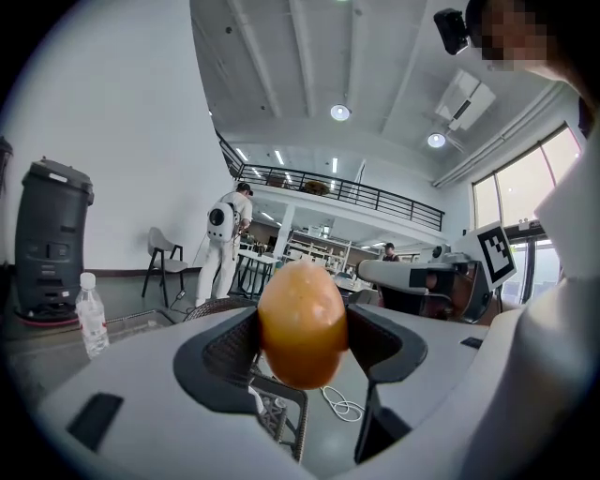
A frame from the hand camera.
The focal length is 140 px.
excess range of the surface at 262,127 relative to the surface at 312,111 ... 2.6 feet.
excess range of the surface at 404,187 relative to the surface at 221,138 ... 2.7 feet.
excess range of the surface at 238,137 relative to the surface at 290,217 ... 3.2 feet.
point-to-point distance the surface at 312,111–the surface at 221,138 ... 10.9 feet.
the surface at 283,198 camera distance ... 14.0 feet.
